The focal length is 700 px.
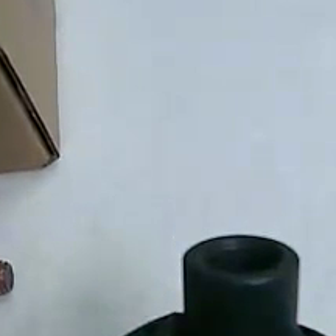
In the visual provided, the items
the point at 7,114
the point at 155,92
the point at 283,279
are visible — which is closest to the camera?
the point at 283,279

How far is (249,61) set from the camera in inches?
8.44

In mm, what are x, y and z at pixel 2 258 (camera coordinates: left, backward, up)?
(45, -197, -25)

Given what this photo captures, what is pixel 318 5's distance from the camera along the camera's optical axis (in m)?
0.22

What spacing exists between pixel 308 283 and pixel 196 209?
0.04 metres

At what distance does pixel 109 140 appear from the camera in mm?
209

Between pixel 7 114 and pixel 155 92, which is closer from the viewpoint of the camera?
pixel 7 114

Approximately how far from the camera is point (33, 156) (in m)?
0.20

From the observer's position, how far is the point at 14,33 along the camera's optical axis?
0.18 m

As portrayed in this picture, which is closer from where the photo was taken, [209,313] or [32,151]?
[209,313]

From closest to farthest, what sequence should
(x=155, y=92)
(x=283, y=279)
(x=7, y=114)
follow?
(x=283, y=279)
(x=7, y=114)
(x=155, y=92)

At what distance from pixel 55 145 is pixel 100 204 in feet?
0.07

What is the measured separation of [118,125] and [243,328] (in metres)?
0.11

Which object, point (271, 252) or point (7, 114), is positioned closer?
point (271, 252)

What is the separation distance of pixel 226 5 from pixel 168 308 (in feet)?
0.33

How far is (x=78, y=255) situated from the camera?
193mm

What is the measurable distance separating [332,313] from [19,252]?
0.09 metres

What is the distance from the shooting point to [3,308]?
190mm

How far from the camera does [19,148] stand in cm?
19.9

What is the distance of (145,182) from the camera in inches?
7.89

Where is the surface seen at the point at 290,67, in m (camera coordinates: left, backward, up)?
(-0.036, -0.211, 0.030)

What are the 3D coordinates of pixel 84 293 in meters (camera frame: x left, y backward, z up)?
(0.022, -0.188, -0.033)
